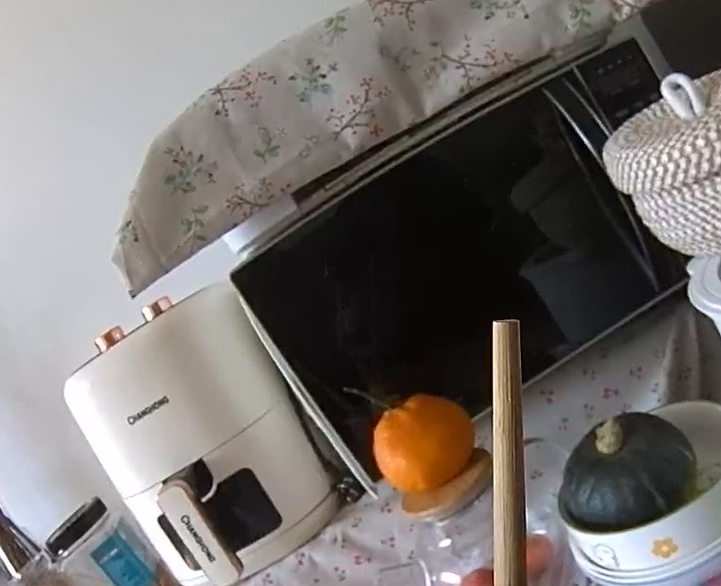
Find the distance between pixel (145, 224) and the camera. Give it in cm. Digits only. 56.6
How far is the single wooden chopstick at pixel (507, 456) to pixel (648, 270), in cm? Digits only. 56.1
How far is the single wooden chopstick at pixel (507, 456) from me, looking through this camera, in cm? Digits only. 13.8
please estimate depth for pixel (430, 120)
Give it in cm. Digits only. 62.0
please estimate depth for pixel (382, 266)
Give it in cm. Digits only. 62.4
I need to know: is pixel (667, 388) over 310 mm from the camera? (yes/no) yes
